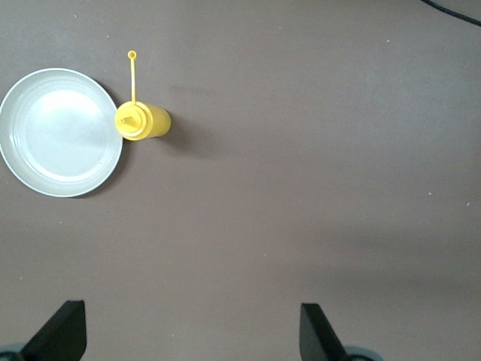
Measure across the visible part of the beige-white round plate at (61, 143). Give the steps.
Physical size: about 19.8 cm
Opposite edges: (46, 70), (70, 196)
Size in the image = sqrt((70 - 46)^2 + (196 - 70)^2) = 128 px
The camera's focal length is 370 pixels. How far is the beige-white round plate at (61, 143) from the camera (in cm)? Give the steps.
Distance = focal length * physical size / size in the image = 370 * 19.8 / 128 = 57.2 cm
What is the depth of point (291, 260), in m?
0.60
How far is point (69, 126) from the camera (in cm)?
57.7
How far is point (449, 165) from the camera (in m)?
0.57
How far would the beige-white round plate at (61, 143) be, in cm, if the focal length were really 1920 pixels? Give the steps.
Distance = focal length * physical size / size in the image = 1920 * 19.8 / 128 = 297.0 cm
